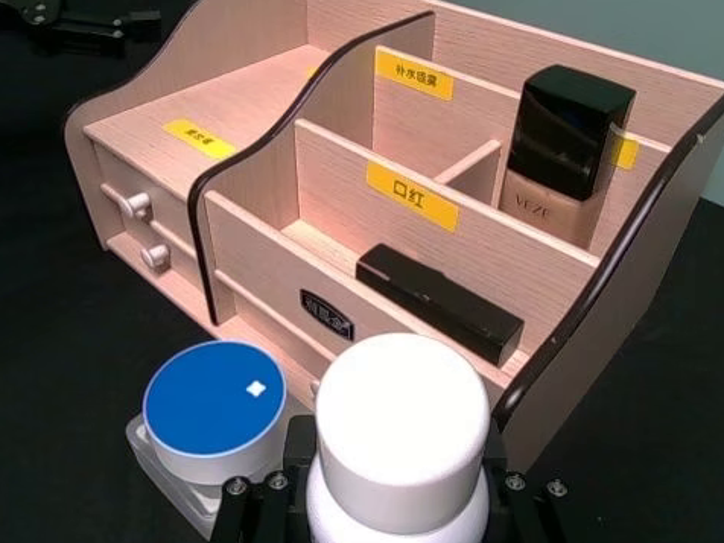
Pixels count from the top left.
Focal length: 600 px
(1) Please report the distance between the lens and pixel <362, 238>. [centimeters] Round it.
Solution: 30 centimeters
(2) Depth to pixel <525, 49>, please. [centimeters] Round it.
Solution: 31 centimeters
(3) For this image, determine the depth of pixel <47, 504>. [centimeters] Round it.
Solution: 25 centimeters
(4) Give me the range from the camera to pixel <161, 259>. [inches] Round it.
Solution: 13 inches
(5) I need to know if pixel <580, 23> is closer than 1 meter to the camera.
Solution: yep
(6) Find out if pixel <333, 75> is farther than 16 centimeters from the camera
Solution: yep
